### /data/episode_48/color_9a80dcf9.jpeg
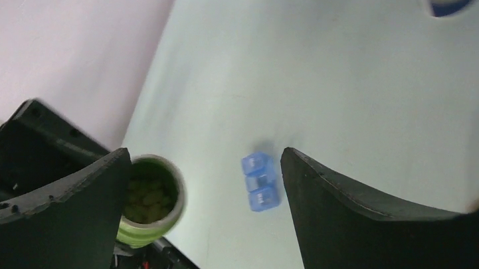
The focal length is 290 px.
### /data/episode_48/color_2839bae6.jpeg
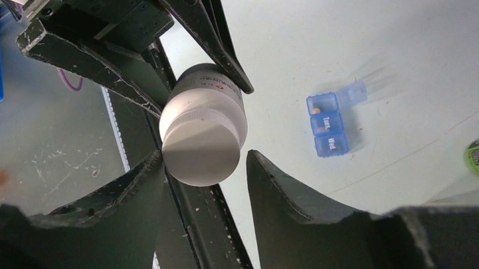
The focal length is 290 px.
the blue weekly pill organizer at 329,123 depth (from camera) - 37.7 cm
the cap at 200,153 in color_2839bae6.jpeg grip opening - 3.7 cm
